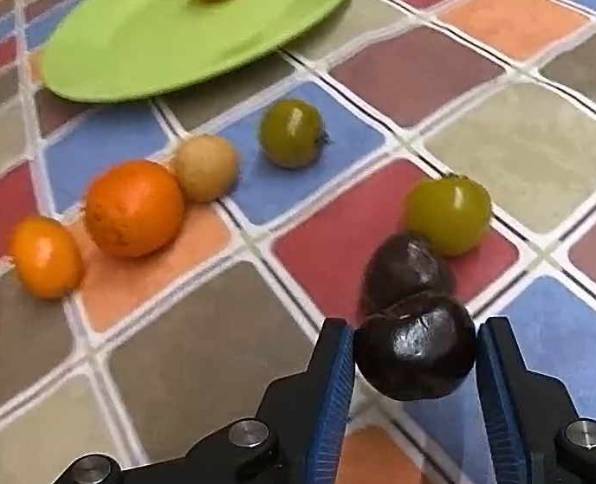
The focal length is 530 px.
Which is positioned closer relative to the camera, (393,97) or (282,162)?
(282,162)

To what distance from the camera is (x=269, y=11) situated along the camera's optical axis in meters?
0.306

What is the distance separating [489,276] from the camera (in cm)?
17.0

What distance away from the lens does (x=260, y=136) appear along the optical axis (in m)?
0.218

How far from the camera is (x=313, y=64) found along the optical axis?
0.879 feet

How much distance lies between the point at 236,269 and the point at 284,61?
0.133m

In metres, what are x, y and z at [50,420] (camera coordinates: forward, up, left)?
(0.175, -0.066, 0.094)

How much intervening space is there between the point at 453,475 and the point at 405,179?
0.376 feet

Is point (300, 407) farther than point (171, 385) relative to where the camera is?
No

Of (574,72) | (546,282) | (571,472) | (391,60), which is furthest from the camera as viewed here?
(391,60)

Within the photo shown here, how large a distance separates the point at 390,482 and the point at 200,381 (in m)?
0.069

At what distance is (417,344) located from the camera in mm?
113

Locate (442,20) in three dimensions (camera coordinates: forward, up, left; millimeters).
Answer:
(271, 123, -77)

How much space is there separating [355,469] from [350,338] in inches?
1.99

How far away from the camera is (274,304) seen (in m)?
0.184

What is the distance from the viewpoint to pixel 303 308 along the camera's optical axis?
18.0 centimetres

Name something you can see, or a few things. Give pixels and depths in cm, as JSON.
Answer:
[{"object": "dark plum", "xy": [417, 348], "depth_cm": 11.2}, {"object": "green tomato", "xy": [447, 214], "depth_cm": 16.3}]

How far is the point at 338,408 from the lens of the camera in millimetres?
97
